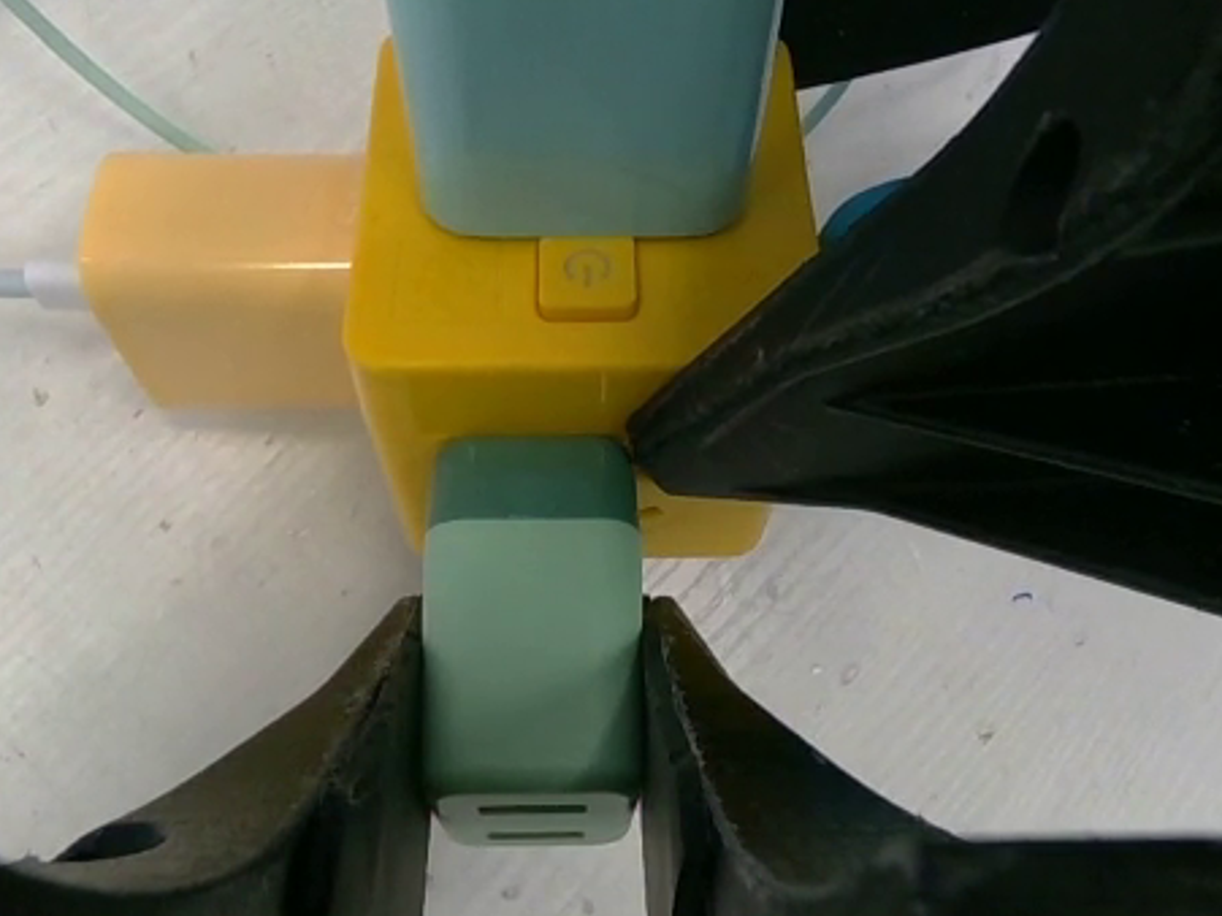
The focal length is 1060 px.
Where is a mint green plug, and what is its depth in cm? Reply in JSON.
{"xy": [529, 621], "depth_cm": 12.0}
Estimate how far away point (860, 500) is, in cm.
12.4
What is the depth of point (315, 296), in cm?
15.0
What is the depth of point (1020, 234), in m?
0.069
